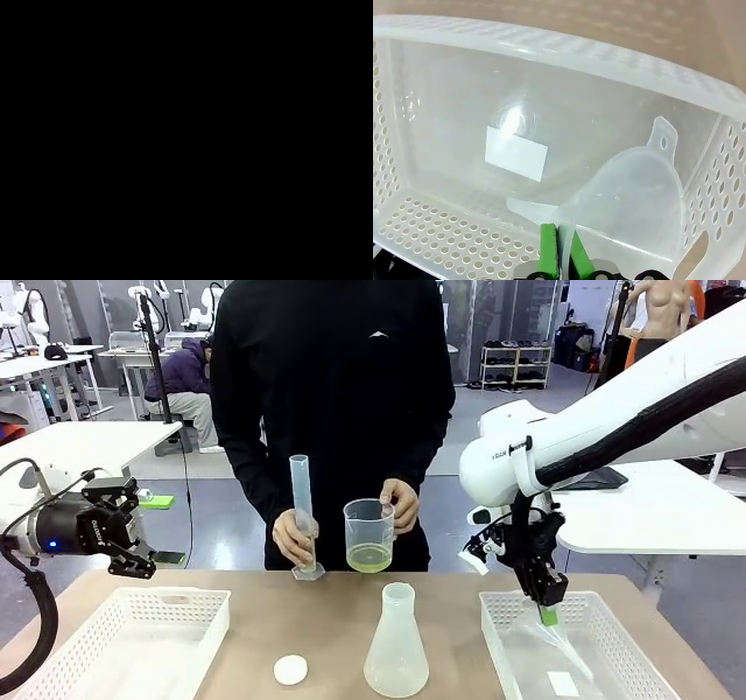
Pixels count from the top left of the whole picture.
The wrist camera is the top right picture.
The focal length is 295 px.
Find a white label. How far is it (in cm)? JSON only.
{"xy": [517, 151], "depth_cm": 23.2}
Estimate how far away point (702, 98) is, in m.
0.10
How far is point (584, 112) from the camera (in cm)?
19.4
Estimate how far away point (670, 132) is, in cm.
18.0
